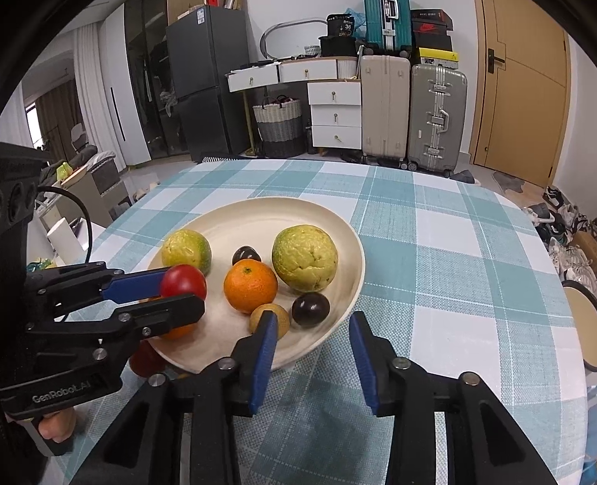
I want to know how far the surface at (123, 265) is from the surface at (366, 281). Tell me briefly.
Somewhere around 0.311 m.
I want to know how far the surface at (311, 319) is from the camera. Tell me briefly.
Somewhere near 0.149 m.
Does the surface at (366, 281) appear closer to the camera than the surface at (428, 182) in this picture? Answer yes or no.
Yes
